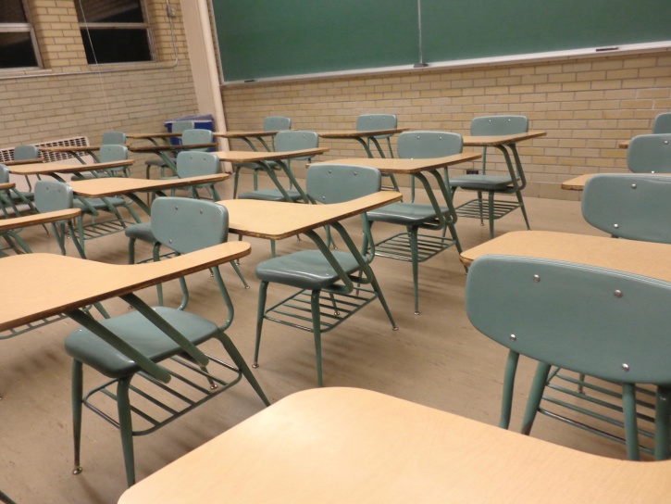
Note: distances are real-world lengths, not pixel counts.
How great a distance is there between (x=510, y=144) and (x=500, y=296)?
8.79 ft

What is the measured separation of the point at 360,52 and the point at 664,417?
5167 mm

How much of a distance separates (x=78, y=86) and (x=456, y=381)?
6.25m

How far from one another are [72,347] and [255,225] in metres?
0.71

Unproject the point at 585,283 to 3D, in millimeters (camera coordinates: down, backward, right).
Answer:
(56, -878, 441)

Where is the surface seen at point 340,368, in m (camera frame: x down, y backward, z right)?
(0.51, -2.19, 0.02)

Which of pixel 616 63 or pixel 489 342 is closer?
pixel 489 342

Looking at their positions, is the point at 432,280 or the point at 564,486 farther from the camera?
the point at 432,280

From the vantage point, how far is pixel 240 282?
10.7 ft

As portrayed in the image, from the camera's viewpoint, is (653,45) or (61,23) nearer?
(653,45)

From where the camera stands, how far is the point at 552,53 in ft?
13.8

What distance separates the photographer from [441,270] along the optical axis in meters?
3.17

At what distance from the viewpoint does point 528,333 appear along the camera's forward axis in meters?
0.99

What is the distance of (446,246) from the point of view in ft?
9.33

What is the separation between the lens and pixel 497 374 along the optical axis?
2053mm

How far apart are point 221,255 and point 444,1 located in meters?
4.20

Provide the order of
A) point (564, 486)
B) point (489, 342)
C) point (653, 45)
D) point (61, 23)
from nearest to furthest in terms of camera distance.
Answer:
point (564, 486) < point (489, 342) < point (653, 45) < point (61, 23)

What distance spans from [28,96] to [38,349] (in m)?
4.53

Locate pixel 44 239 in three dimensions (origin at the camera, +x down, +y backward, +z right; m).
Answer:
(-0.12, -4.71, -2.75)

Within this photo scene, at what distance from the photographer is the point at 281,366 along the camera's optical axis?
2238 mm

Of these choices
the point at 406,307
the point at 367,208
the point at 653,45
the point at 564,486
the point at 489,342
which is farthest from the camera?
the point at 653,45

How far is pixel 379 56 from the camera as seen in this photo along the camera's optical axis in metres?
5.31

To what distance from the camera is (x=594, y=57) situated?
4.06m
